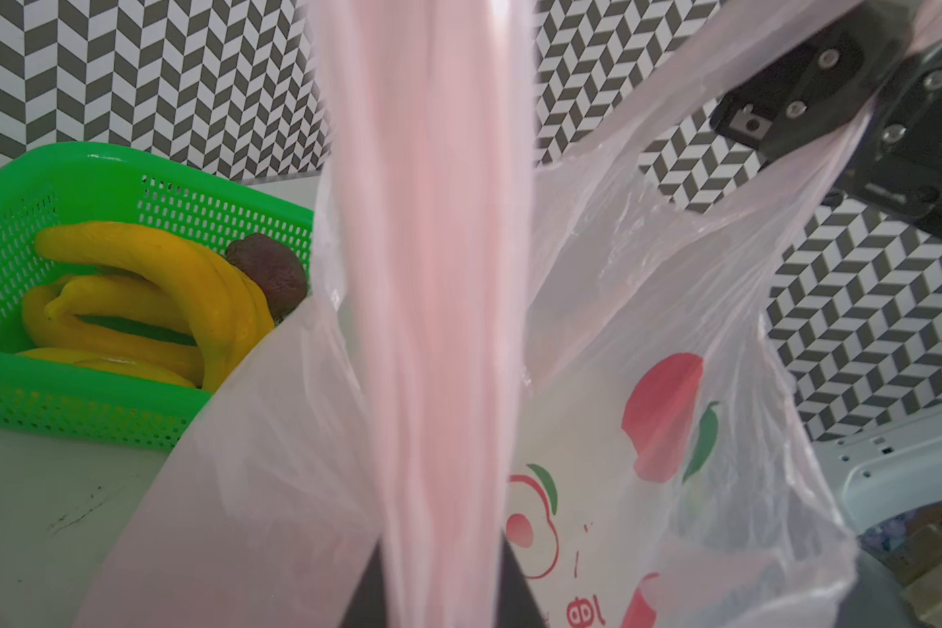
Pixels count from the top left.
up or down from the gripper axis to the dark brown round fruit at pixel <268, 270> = down
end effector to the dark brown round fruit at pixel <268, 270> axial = 31.8 centimetres
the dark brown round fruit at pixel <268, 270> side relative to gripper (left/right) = left
